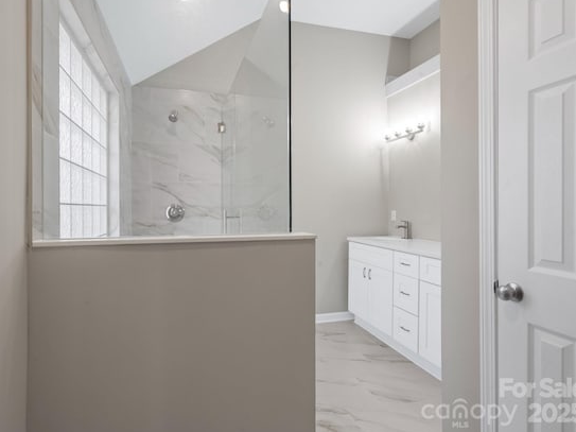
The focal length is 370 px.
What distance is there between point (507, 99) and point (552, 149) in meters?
0.25

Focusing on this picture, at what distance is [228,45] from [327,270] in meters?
2.36

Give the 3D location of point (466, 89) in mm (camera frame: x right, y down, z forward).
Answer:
(688, -490, 1455)

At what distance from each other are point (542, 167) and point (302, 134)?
101 inches

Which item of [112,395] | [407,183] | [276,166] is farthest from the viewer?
[407,183]

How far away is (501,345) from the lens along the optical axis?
133 cm

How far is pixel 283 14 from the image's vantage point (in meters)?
1.69

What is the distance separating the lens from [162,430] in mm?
1188

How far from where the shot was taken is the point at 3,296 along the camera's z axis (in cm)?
90

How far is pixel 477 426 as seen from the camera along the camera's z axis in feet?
4.65

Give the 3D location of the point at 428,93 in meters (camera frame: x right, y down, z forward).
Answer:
(1.19, -1.04, 3.18)

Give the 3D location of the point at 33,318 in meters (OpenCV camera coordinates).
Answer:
(-0.78, 0.32, 1.09)

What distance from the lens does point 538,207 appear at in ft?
3.98

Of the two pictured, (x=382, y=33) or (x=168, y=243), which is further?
(x=382, y=33)

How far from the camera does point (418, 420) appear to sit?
77.3 inches

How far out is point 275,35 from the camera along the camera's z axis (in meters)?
1.78

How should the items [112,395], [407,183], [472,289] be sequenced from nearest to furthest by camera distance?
[112,395]
[472,289]
[407,183]

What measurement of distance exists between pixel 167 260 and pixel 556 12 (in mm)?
1434

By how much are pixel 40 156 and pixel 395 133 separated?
124 inches

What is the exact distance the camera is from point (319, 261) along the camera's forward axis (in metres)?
3.65

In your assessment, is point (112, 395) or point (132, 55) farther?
point (132, 55)

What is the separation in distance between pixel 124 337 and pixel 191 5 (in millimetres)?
1559

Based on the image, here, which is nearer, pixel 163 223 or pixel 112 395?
pixel 112 395
